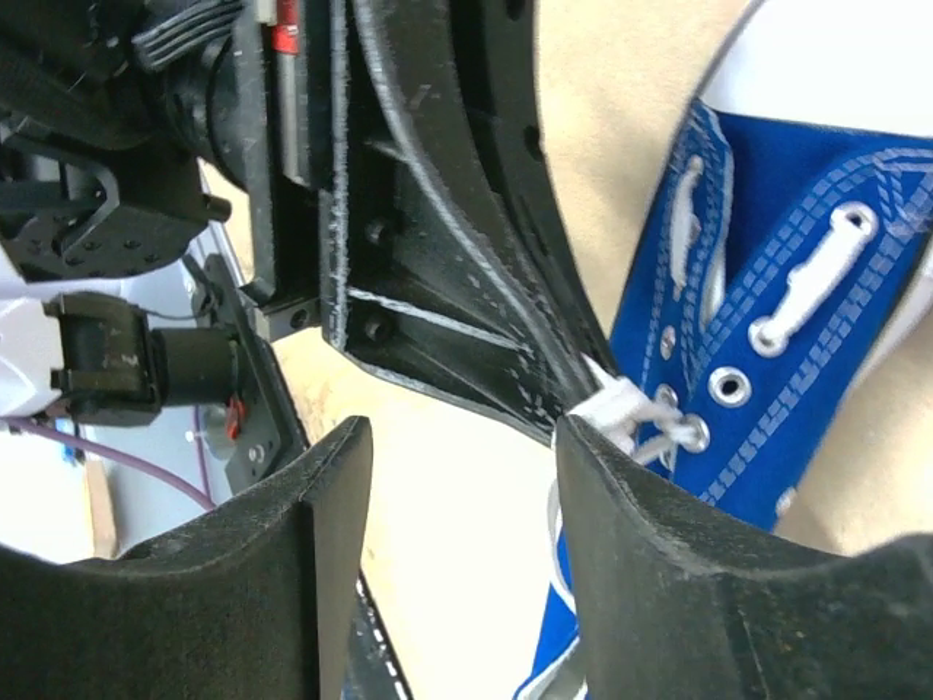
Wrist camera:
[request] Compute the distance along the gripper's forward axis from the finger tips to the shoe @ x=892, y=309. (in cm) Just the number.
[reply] 3.0
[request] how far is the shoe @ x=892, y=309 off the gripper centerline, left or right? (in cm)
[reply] right by 11.1
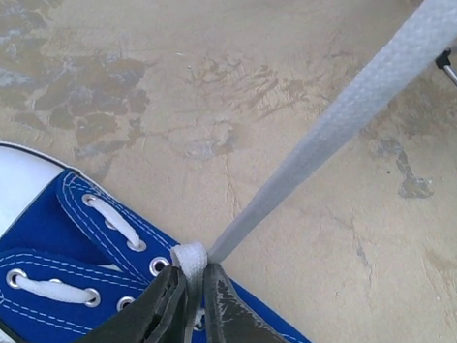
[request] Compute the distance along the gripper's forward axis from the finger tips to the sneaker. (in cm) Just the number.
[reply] 4.3
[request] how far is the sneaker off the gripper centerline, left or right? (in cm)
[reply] left by 7.4
